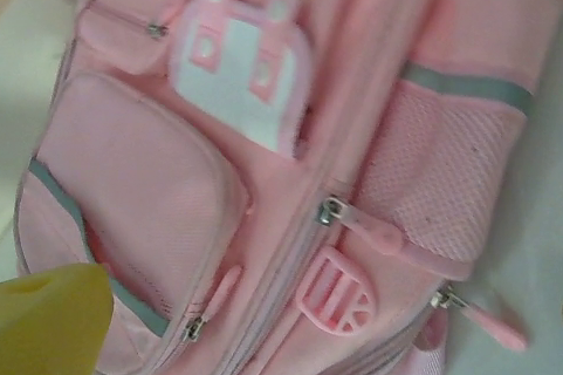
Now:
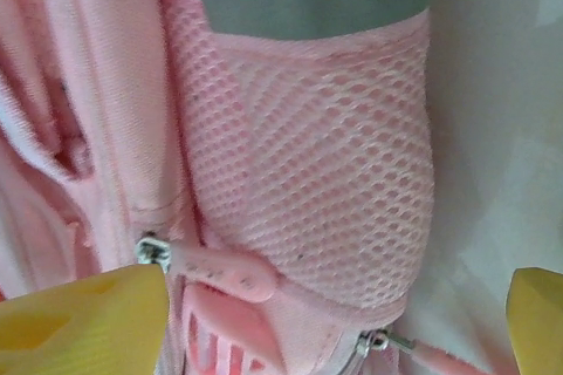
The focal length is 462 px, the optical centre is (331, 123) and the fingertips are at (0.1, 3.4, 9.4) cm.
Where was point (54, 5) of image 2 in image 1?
[357, 63]
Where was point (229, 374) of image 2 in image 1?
[337, 305]
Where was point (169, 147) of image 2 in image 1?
[367, 152]
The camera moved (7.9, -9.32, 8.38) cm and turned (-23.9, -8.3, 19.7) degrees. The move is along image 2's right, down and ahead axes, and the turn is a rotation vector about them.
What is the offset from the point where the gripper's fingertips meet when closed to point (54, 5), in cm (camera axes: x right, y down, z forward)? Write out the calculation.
Same point in image 1: (357, 63)
Lens distortion: small
Without the rotation = (357, 63) rotated by (23.9, 8.3, -19.7) degrees = (371, -177)
Disparity in x = 371 − 54 = 317 px
Pixels from centre = 371 − 331 = 40 px
Depth = (focal length × move right − pixels from centre × move ahead) / disparity = (462 × 7.9 − 40 × 8.38) / 317 = (3649.8 − 335.2) / 317 = 3314.6 / 317 = 10.5 cm
Right of the camera = (x − centre x) × depth / focal length = (54 − 331) × 10.5 / 462 = -6.3 cm
Down from the camera = (y − centre y) × depth / focal length = (5 − 123) × 10.5 / 462 = -2.7 cm
Offset = (right, down, depth) − fingertips = (-6.3, -2.7, 10.5) − (0.1, 3.4, 9.4) = (-6.4, -6.1, 1.1) cm
Between the fingers? no
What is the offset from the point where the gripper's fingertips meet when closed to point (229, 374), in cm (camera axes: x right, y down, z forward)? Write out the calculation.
Same point in image 1: (337, 305)
Lens distortion: small
Without the rotation = (337, 305) rotated by (23.9, 8.3, -19.7) degrees = (428, 85)
Disparity in y = 85 − 374 = -289 px
Pixels from centre = 85 − 123 = -38 px
Depth = (focal length × move down − pixels from centre × move ahead) / disparity = (462 × (-9.32) − (-38) × 8.38) / (-289) = (-4305.84 − (-318.44)) / (-289) = -3987.4 / (-289) = 13.8 cm
Right of the camera = (x − centre x) × depth / focal length = (229 − 331) × 13.8 / 462 = -3.0 cm
Down from the camera = (y − centre y) × depth / focal length = (374 − 123) × 13.8 / 462 = 7.5 cm
Offset = (right, down, depth) − fingertips = (-3.0, 7.5, 13.8) − (0.1, 3.4, 9.4) = (-3.1, 4.1, 4.4) cm
Between the fingers? no
